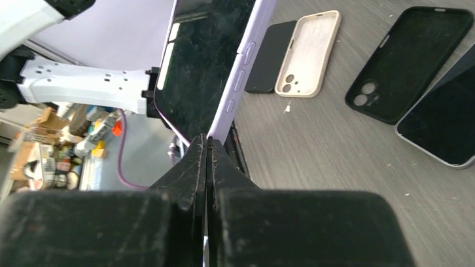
Looking at this picture, how long is the black phone case at x=430, y=29, in metres? Digits only.
Answer: 0.153
Which of the black phone case at x=430, y=29 or the beige case at x=308, y=52 is the shorter distance from the camera?
Answer: black phone case
